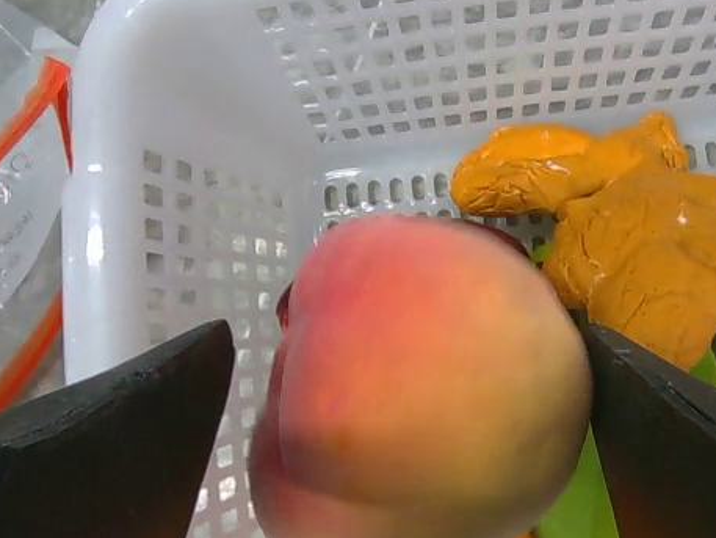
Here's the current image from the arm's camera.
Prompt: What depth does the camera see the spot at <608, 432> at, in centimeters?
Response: about 12.6cm

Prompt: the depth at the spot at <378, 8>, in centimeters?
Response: about 18.5cm

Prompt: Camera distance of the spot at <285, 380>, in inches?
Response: about 5.2in

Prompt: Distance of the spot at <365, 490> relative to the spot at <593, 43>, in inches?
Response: about 6.5in

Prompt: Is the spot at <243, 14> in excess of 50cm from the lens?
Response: no

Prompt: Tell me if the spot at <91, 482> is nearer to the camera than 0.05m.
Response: no

